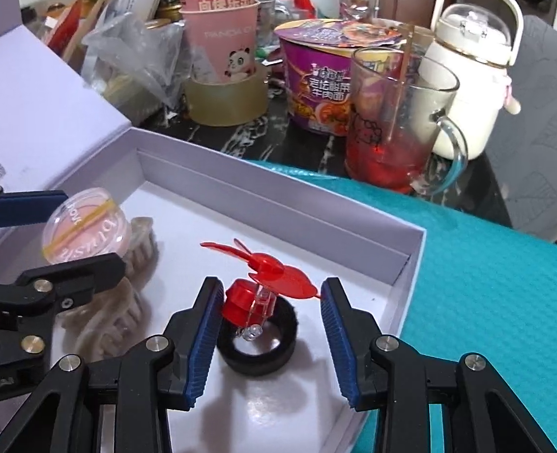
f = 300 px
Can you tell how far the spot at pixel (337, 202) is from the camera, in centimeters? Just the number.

15.9

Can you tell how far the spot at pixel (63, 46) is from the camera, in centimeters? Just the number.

23.7

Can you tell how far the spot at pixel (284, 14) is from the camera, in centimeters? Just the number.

43.1

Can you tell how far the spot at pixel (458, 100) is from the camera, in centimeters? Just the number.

22.8

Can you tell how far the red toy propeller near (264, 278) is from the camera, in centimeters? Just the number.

11.3

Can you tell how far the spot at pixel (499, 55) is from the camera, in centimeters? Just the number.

18.8

